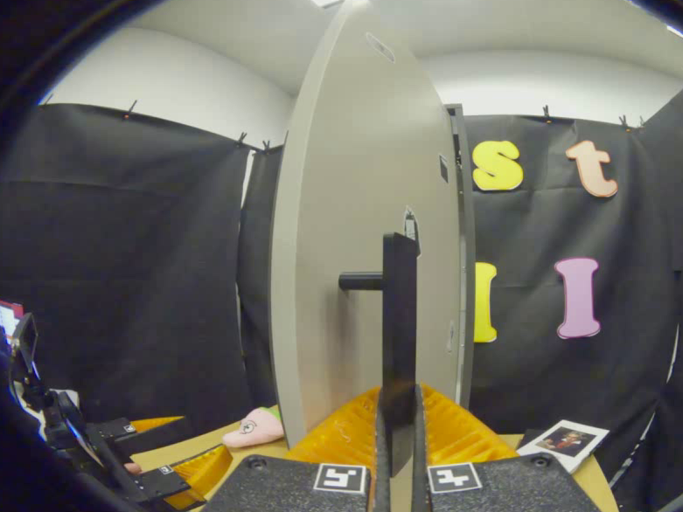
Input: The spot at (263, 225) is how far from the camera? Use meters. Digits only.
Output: 1.086
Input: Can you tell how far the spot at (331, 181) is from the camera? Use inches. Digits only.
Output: 5.4
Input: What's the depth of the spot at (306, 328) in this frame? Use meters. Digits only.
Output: 0.112
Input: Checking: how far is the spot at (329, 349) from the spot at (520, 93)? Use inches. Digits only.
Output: 54.2
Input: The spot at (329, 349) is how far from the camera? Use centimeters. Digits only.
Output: 12.1
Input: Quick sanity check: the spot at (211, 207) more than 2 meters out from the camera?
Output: no
